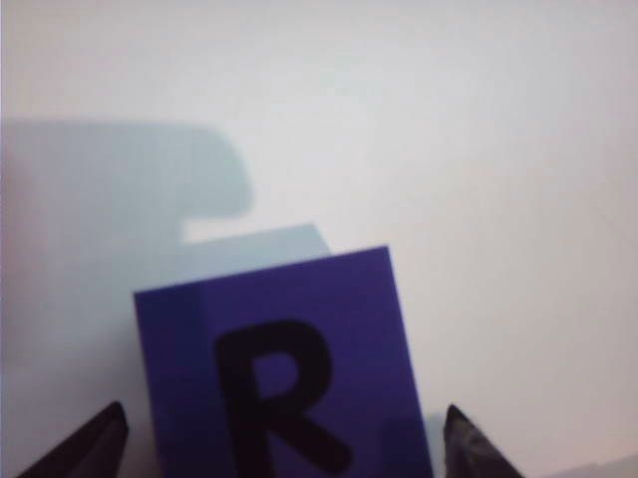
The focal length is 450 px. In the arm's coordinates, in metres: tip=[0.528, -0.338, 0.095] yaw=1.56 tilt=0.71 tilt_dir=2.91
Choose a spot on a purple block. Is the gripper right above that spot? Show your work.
Purple block: at (280, 370)
Going straight down, the gripper lands at: (283, 421)
Gap right in the image ≈ -0.002 m
Gap up in the image ≈ 0.011 m
Image right, in the arm's axes = (cos(yaw), sin(yaw)) = (cos(1.56), sin(1.56)) = (0.011, 1.000)
Image up, in the arm's axes = (-sin(yaw), cos(yaw)) = (-1.000, 0.011)
Move = gap right × image right + gap up × image up = -0.002 × (0.011, 1.000) + 0.011 × (-1.000, 0.011) = (-0.011, -0.002) m
New position = tip + move = (0.528, -0.338) + (-0.011, -0.002) = (0.517, -0.340) m
Length of the move = √((-0.011)² + (-0.002)²) = 0.011 m
Lined up (within 0.02 m)? 0.011 < 0.02, so yes
